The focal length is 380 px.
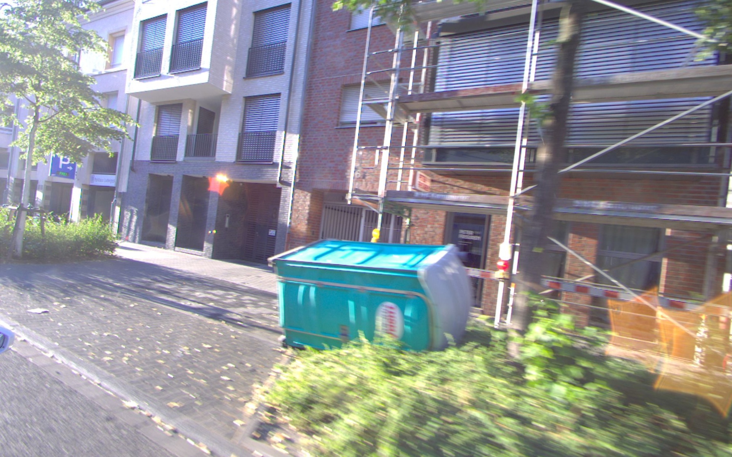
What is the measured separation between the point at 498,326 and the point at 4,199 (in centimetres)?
2834

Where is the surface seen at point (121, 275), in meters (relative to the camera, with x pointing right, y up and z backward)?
(-5.50, -0.79, -8.40)

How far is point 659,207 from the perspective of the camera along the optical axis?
7.23 metres

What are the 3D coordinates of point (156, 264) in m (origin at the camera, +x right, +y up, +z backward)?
(-6.03, -0.70, -10.71)

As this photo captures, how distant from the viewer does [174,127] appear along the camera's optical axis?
15.1 meters

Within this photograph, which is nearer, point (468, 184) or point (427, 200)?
point (427, 200)

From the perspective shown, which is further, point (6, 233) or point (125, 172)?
point (125, 172)

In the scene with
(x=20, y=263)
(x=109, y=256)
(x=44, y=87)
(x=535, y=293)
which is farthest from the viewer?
(x=109, y=256)

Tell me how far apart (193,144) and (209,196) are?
6.77 feet

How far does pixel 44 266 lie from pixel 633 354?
40.1ft

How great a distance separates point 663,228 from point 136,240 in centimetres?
1751

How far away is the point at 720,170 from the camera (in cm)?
681

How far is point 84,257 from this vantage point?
10127 millimetres

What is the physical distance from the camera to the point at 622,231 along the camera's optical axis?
26.5 ft

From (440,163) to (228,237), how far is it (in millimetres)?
8938

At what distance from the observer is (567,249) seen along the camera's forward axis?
7941 mm

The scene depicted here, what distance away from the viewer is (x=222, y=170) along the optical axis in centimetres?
1340

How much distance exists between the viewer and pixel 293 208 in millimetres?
11685

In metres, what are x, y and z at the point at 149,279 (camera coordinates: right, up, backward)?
(-4.85, -0.87, -8.36)

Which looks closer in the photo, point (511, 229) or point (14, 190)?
point (511, 229)

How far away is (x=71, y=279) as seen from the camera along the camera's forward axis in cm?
724

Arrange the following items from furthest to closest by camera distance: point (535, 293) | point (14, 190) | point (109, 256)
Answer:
point (14, 190), point (109, 256), point (535, 293)

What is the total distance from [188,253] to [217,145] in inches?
158
